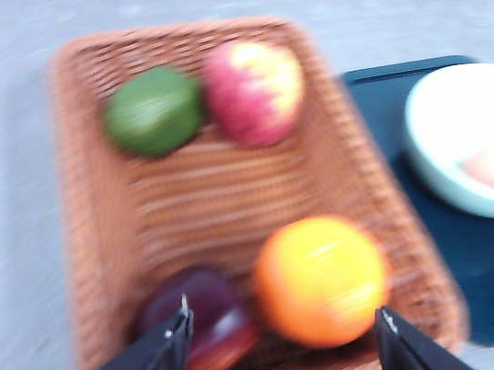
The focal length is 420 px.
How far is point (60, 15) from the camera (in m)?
0.429
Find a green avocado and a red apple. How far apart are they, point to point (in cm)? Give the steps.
Green avocado: pixel (156, 110), depth ~ 29.3 cm
Red apple: pixel (254, 85), depth ~ 29.0 cm
Offset across the image ~ 7.0 cm
Depth offset = 29.3 - 29.0 = 0.3 cm
Distance = sqrt(offset across the image**2 + depth offset**2) = sqrt(7.0**2 + 0.3**2) = 7.0 cm
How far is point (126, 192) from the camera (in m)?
0.302
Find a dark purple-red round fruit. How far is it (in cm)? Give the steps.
Location: (225, 330)
Edge pixels: (161, 283), (236, 362)
Span in the image = sqrt((236 - 161)**2 + (362 - 283)**2) = 109 px
Actual span ~ 5.7 cm
Depth = focal length * actual span / span in the image = 420 * 5.7 / 109 = 22.0 cm
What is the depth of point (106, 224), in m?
0.257
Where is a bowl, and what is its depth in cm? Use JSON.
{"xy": [465, 109], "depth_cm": 36.5}
